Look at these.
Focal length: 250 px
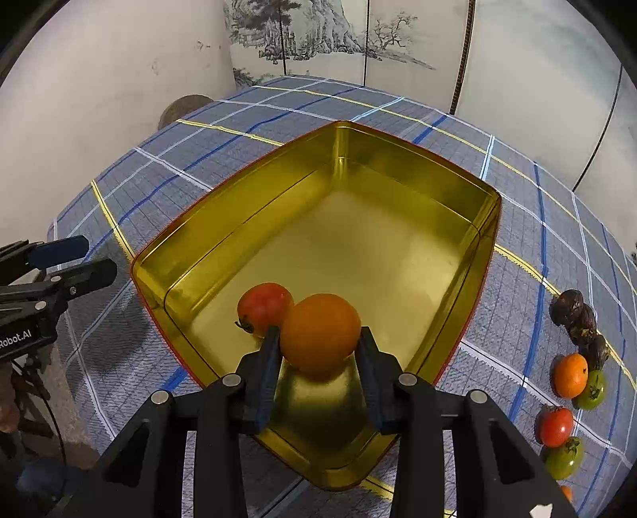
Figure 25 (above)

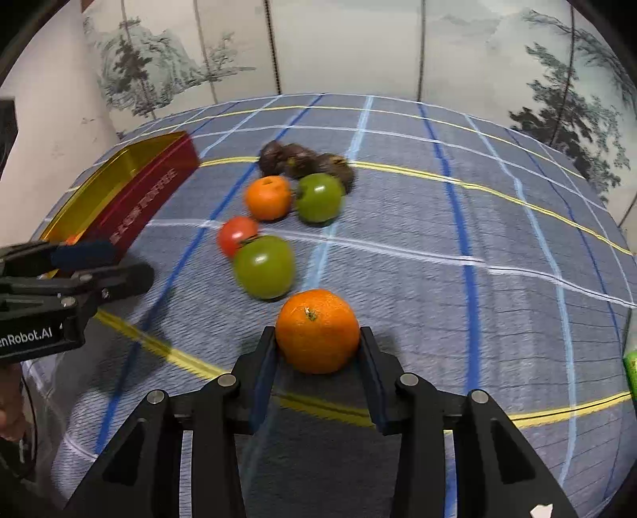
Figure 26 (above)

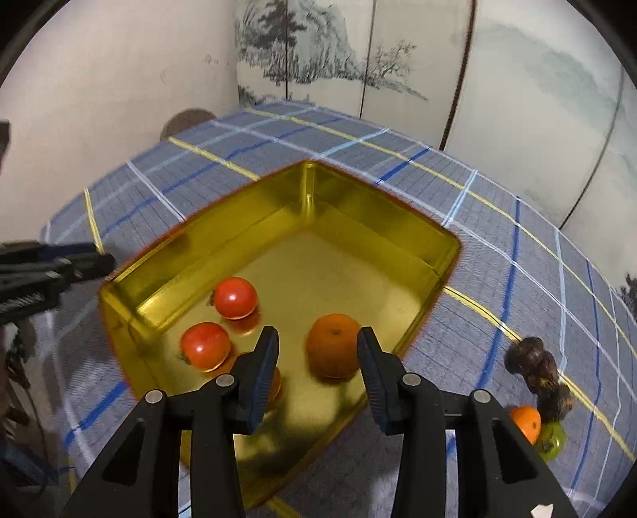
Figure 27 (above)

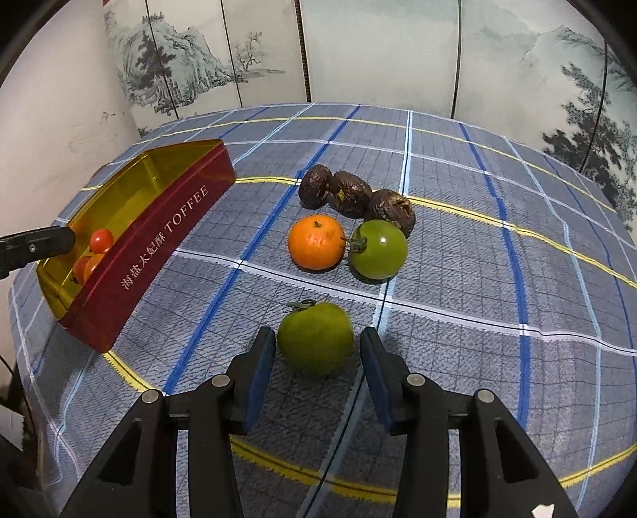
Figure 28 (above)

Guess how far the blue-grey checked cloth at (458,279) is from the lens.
About 0.150 m from the camera.
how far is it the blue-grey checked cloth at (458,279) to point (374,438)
Around 0.116 m, point to point.
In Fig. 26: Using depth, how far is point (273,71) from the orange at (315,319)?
Close to 0.942 m.
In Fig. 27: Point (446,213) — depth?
Roughly 0.275 m.
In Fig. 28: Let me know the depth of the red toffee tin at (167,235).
It's 0.181 m away.
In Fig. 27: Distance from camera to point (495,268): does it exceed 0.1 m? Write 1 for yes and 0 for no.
1
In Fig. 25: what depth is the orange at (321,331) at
0.099 m or so.
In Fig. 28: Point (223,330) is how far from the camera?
Roughly 0.142 m.
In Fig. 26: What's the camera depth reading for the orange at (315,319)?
Approximately 0.101 m.
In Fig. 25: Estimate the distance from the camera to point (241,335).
Estimated at 0.152 m.
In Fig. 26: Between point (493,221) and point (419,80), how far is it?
approx 0.714 m
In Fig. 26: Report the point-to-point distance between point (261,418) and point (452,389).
Somewhere around 0.100 m.
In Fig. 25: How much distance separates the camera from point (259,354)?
Approximately 0.092 m.
